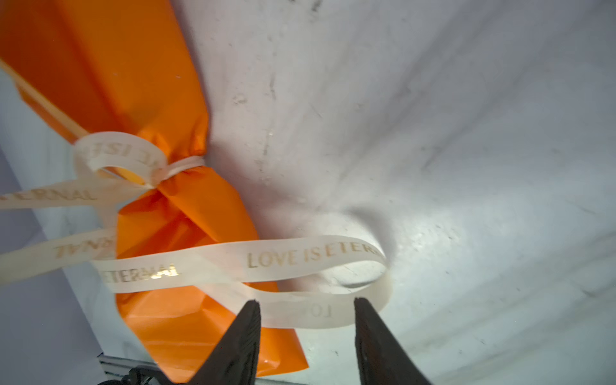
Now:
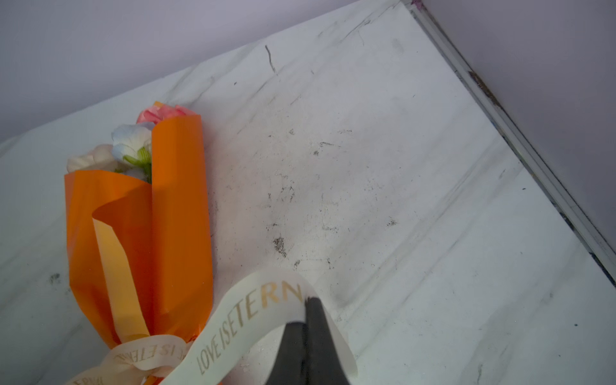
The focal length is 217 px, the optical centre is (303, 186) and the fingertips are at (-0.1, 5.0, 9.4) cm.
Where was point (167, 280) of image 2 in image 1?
[106, 68]
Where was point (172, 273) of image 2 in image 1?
[108, 54]
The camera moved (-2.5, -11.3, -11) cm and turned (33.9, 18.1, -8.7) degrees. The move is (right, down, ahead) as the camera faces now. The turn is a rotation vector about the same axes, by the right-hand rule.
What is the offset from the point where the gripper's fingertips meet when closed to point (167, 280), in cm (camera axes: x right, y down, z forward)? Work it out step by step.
Same point in image 1: (106, 68)
Lens distortion: small
With the camera's turn undone = (106, 68) rotated by (-33.9, -18.1, 8.7) degrees = (13, 153)
Disparity in x = 13 - 167 = -154 px
Pixels from centre = 13 - 303 = -290 px
Depth = (focal length * move right - pixels from centre * move ahead) / disparity = (217 * (-2.5) - (-290) * (-11)) / (-154) = (-542.5 - 3190) / (-154) = -3732.5 / (-154) = 24.2 cm
Right of the camera ~ -15.3 cm
Down from the camera ~ 9.9 cm
Offset = (right, down, depth) - fingertips = (-15.3, 9.9, 24.2) - (-0.1, 5.0, 9.4) = (-15.2, 4.9, 14.8) cm
Is that point where the fingertips would close? no
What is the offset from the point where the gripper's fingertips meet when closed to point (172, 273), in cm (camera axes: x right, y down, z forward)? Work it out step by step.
Same point in image 1: (108, 54)
Lens distortion: small
With the camera's turn undone = (108, 54) rotated by (-33.9, -18.1, 8.7) degrees = (28, 142)
Disparity in x = 28 - 172 = -144 px
Pixels from centre = 28 - 303 = -275 px
Depth = (focal length * move right - pixels from centre * move ahead) / disparity = (217 * (-2.5) - (-275) * (-11)) / (-144) = (-542.5 - 3025) / (-144) = -3567.5 / (-144) = 24.8 cm
Right of the camera ~ -15.1 cm
Down from the camera ~ 9.3 cm
Offset = (right, down, depth) - fingertips = (-15.1, 9.3, 24.8) - (-0.1, 5.0, 9.4) = (-15.0, 4.3, 15.4) cm
Is that point where the fingertips would close? no
